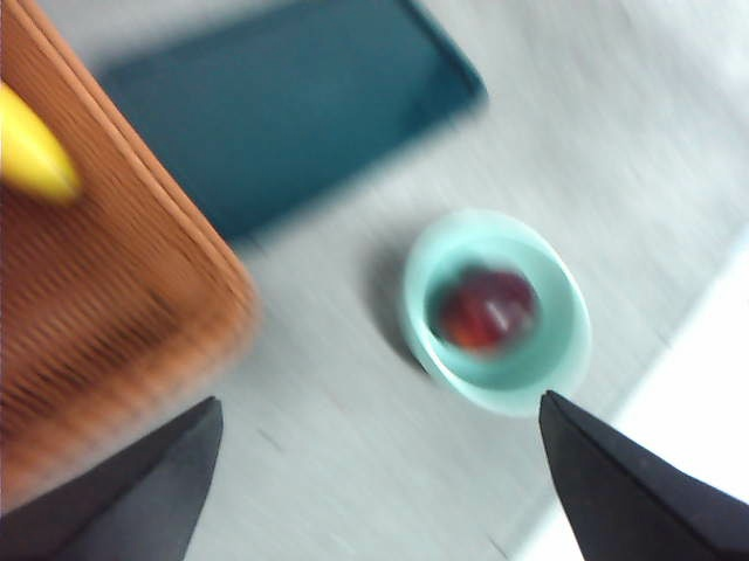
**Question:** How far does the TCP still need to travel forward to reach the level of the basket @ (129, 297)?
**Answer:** 17.4 cm forward.

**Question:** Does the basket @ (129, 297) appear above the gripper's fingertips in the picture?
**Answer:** Yes.

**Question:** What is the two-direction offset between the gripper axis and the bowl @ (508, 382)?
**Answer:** Move the gripper 8.0 cm right and 11.2 cm down.

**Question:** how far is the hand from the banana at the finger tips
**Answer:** Roughly 25.0 cm.

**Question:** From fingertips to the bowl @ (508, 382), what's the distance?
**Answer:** It measures 23.9 cm.

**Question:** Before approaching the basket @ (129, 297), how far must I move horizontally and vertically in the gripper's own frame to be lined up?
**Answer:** Shift 14.4 cm left and 4.3 cm down.

